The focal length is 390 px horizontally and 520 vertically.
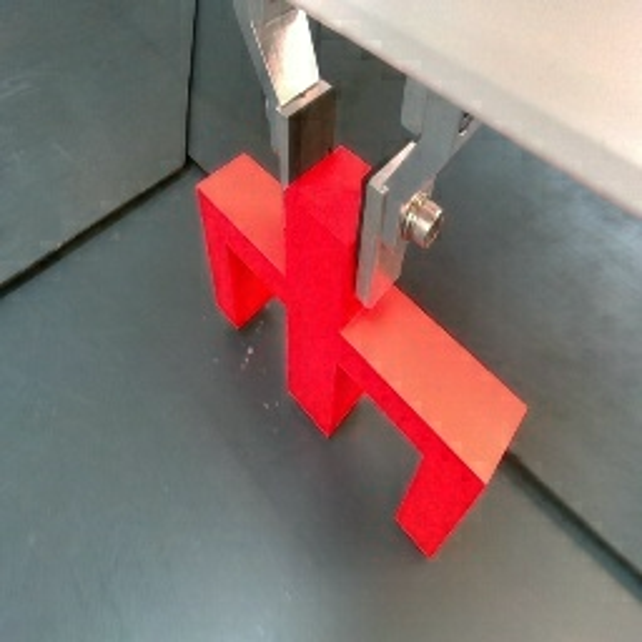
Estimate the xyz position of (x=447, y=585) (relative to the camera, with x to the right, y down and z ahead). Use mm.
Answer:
(60, 88, 175)

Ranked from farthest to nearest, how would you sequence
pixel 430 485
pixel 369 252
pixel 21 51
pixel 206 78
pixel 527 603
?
pixel 206 78
pixel 21 51
pixel 527 603
pixel 430 485
pixel 369 252

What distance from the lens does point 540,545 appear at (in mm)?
183

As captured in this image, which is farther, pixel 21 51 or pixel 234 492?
pixel 21 51

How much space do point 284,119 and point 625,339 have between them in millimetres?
167

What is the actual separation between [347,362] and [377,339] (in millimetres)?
15

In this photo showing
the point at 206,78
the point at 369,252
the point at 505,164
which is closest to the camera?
the point at 369,252

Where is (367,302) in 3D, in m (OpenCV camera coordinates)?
(0.019, -0.006, 0.138)

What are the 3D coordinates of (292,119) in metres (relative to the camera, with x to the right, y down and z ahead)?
(-0.007, -0.050, 0.127)

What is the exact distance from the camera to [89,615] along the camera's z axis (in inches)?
6.55

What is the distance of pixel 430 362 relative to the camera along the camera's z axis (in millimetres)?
148

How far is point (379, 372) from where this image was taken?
0.146m

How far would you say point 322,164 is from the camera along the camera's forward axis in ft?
0.481

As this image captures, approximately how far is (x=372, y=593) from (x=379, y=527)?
0.073 feet

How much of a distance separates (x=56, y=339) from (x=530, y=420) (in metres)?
0.269

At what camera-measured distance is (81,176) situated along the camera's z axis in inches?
10.87

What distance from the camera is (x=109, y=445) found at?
0.672 ft

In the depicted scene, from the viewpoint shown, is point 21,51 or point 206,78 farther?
point 206,78

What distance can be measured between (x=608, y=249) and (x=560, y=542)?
0.347ft

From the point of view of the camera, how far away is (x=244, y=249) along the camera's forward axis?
0.183 meters

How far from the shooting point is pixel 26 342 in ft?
0.775

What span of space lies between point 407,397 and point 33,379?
0.211 m
